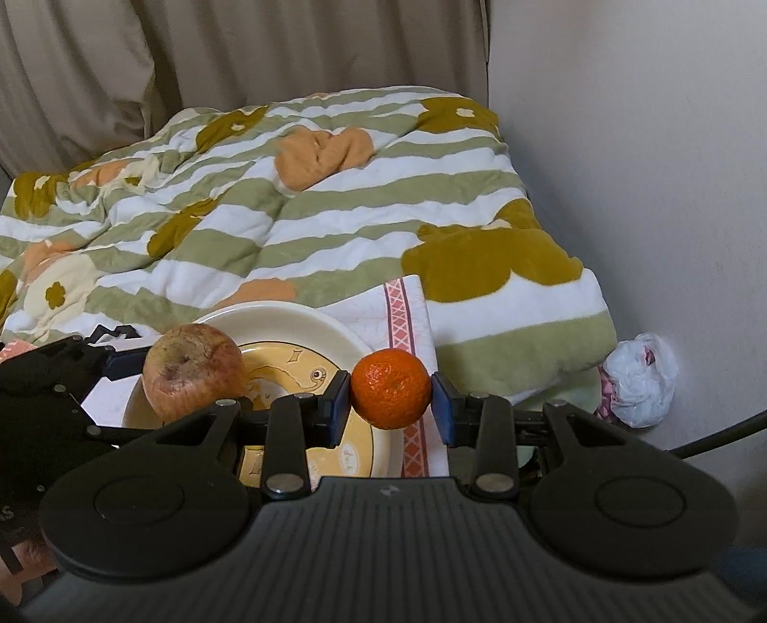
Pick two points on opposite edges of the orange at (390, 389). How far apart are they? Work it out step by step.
Actual size ≈ 3.1 cm
Endpoints: (387, 349), (394, 428)
Apparent size = √((394 − 387)² + (428 − 349)²) = 79 px
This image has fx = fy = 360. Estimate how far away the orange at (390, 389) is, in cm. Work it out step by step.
Depth = focal length × actual size / apparent size = 360 × 3.1 / 79 = 14.1 cm
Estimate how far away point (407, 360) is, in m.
0.137
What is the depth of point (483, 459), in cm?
6.6
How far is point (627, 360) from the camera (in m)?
0.501
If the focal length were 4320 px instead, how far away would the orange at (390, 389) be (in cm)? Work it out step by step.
Depth = focal length × actual size / apparent size = 4320 × 3.1 / 79 = 169.5 cm
